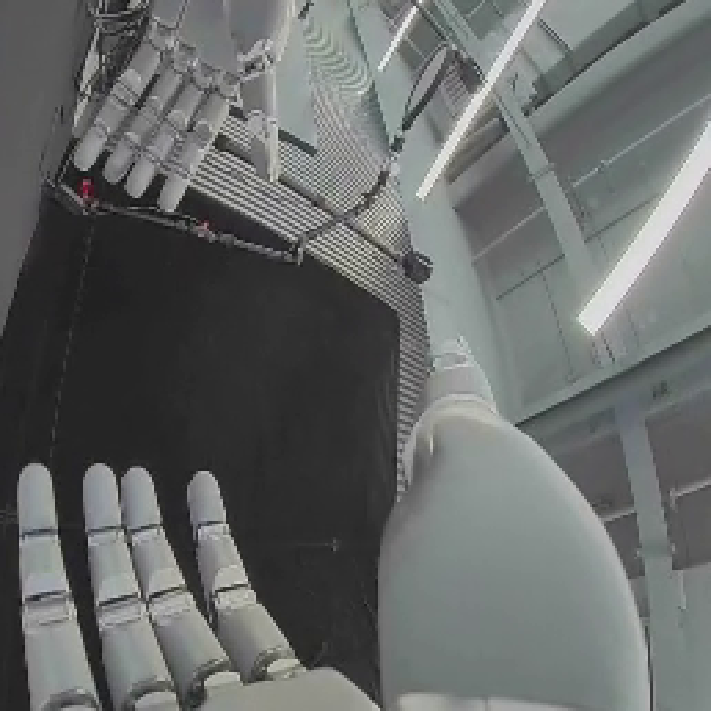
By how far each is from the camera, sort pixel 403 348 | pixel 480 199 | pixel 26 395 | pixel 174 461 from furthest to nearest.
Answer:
1. pixel 480 199
2. pixel 403 348
3. pixel 174 461
4. pixel 26 395

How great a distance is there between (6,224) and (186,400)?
618 millimetres

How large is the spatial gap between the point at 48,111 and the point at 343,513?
1149 mm

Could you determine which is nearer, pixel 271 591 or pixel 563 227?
pixel 271 591

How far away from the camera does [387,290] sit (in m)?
1.90

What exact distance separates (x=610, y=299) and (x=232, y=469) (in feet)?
5.16

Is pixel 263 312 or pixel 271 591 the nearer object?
pixel 271 591

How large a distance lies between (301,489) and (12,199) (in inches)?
37.37

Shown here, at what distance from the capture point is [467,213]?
344.2 cm

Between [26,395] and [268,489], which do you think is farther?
[268,489]

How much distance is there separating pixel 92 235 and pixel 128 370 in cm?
33.2

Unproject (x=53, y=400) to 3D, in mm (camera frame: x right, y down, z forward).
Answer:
(-693, 51, 682)

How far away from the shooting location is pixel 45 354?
0.69 metres

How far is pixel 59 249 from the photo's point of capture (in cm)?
76.7

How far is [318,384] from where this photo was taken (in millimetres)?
1293

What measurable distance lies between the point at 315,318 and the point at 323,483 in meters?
0.49

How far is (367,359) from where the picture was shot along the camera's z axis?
1541mm

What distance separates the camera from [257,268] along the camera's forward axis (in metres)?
1.24

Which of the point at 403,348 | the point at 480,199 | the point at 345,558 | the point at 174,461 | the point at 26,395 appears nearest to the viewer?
the point at 26,395

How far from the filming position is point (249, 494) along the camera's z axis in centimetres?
96.6

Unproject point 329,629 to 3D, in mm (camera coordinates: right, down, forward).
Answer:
(-70, 665, 996)

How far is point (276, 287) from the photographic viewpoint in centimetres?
128.0

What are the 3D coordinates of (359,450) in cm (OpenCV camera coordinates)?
(1.6, 27.7, 133.9)
